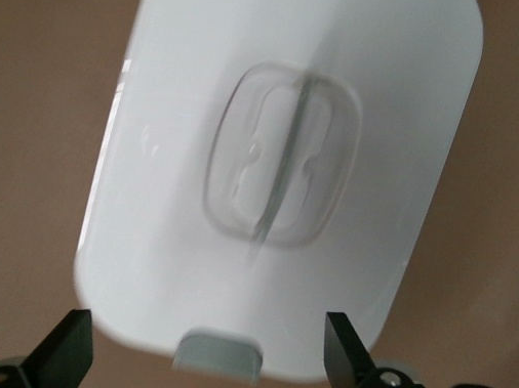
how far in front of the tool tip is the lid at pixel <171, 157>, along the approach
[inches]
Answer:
around 4.4 inches
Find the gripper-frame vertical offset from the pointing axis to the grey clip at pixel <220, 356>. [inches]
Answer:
3.4 inches down
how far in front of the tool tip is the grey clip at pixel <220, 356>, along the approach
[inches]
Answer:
around 4.8 inches
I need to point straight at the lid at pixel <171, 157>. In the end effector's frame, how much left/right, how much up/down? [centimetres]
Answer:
3.3 centimetres to the left / 6.2 centimetres up
